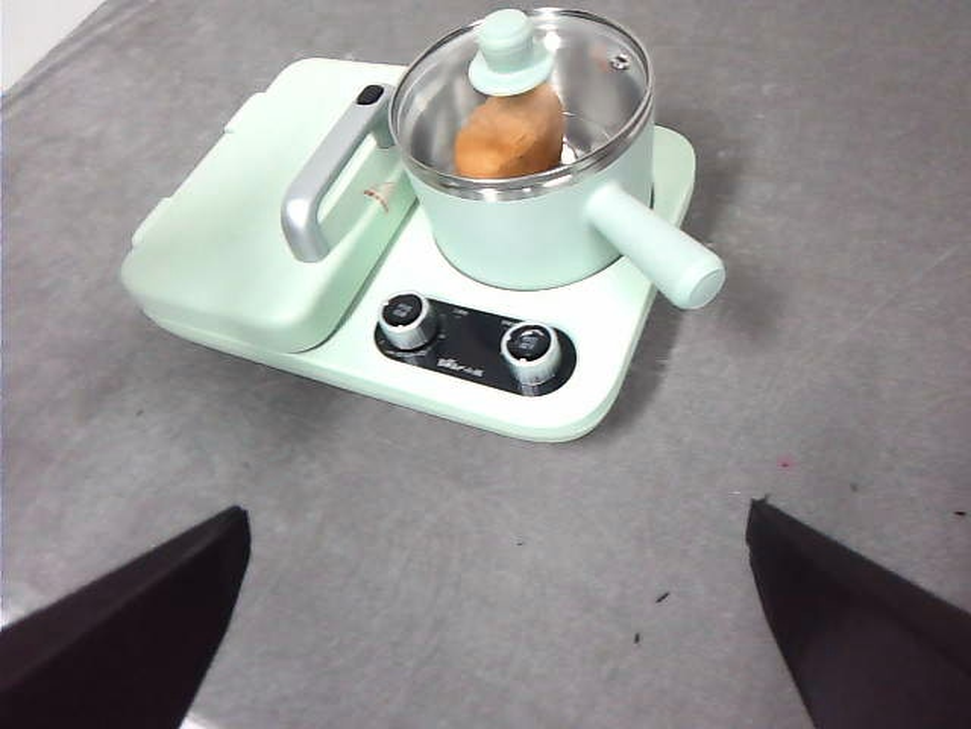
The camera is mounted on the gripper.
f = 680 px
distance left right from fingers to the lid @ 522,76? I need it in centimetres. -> For the lid @ 522,76: 1.3 centimetres right.
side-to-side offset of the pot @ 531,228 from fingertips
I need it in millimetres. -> 19 millimetres right, roughly.
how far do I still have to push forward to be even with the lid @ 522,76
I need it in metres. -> About 0.297 metres along the axis.
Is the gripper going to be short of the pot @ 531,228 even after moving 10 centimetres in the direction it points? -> yep
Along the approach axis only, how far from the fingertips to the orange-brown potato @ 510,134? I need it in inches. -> I'd say 12.4 inches.
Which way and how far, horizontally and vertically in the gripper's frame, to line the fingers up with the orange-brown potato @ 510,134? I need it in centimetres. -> Move the gripper 0.7 centimetres right and 5.2 centimetres up.
